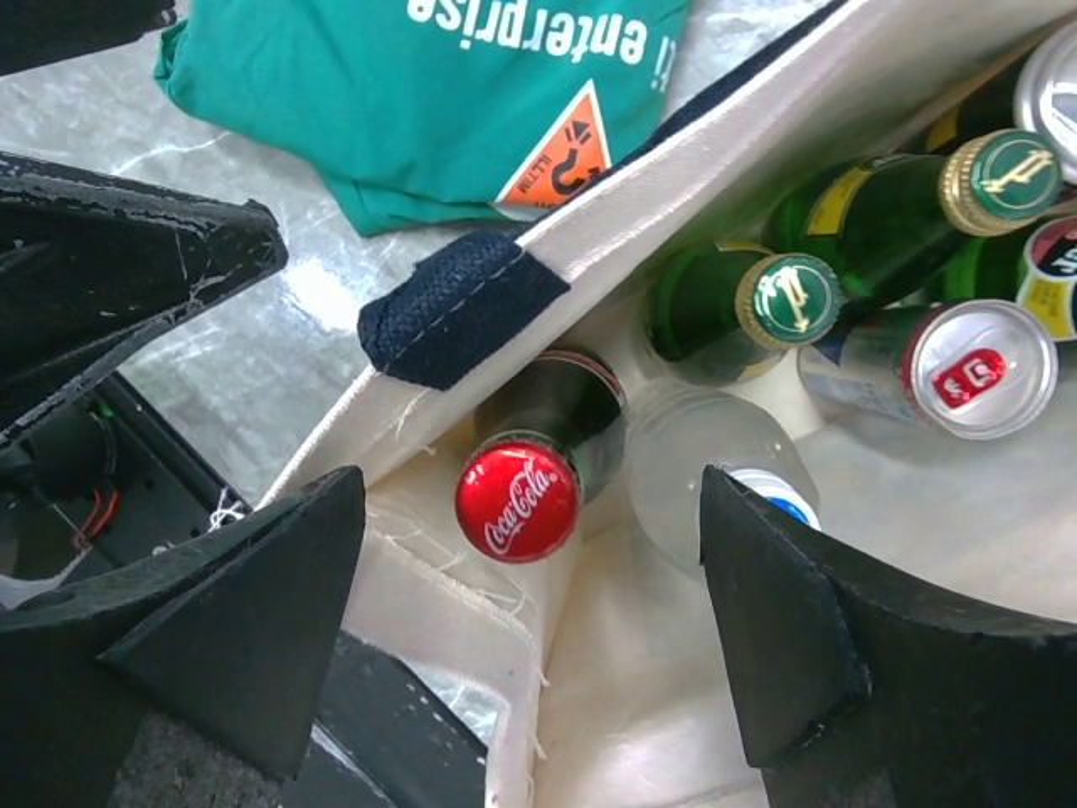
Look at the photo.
Suppose the image is a map with north at the top. Is the green bottle @ (x=779, y=295) north of the red cap @ (x=517, y=495)?
A: no
B: yes
Answer:
B
The green bottle @ (x=779, y=295) would linger in the frame longest under a pan in which direction, left or right?
A: left
B: right
Answer:
B
If things can only be pushed leftward in the camera's view, which of the green bottle @ (x=779, y=295) or the red cap @ (x=517, y=495) should be pushed to widen the gap between them?
A: the red cap
B: the green bottle
Answer:
A
If you read the image row by row starting at the bottom edge, which of the green bottle @ (x=779, y=295) or the red cap @ (x=517, y=495) comes up first?
A: the red cap
B: the green bottle
Answer:
A
